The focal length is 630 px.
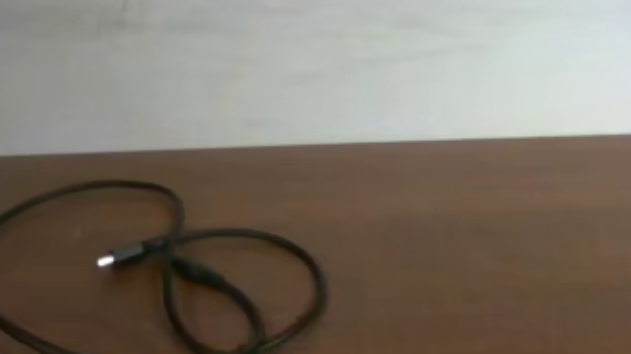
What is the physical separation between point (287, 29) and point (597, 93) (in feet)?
1.020

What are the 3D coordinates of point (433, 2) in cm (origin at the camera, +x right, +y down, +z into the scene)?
(10.9, -15.8, 57.4)

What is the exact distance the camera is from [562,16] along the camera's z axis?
22.64 inches

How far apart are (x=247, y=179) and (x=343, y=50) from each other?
150mm

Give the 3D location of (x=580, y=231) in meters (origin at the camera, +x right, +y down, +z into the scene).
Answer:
(0.205, 0.042, 0.459)

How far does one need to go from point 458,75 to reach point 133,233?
1.075 ft

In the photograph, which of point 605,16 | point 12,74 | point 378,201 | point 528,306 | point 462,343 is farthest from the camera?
point 12,74

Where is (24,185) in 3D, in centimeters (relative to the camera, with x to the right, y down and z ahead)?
(-24.9, 0.9, 58.0)

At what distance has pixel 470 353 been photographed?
1.146 feet

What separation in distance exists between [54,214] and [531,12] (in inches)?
17.72

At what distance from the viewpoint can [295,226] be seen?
493mm

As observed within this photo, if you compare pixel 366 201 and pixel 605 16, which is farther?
pixel 605 16

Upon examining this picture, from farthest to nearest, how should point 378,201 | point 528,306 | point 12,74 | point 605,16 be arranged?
point 12,74
point 605,16
point 378,201
point 528,306

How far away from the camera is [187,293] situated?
1.386 feet

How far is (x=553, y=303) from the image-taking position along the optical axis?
0.384 m

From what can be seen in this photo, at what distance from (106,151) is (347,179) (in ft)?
0.806

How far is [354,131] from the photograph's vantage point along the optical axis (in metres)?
0.629

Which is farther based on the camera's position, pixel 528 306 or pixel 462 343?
pixel 528 306

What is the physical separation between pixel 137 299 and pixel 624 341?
12.12 inches

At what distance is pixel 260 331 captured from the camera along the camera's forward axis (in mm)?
377

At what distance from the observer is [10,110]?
628mm

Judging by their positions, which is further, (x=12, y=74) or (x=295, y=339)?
(x=12, y=74)

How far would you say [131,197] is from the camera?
1.808ft
